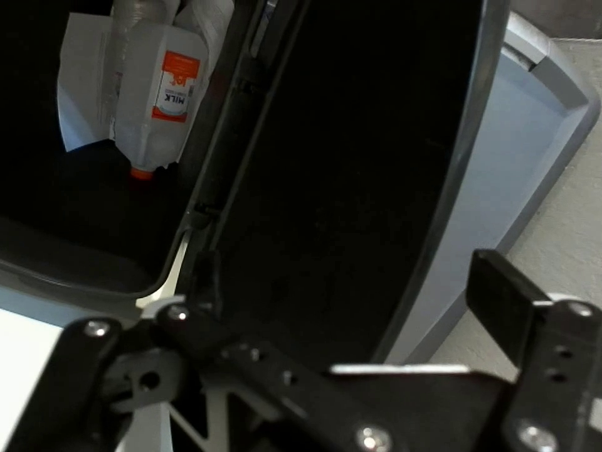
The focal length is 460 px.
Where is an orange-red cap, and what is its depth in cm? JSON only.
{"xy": [141, 174], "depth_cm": 77.9}
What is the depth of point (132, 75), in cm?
72.2
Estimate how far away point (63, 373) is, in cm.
9.3
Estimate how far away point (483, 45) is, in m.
0.18
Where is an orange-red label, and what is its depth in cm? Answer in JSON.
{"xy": [180, 66], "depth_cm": 70.3}
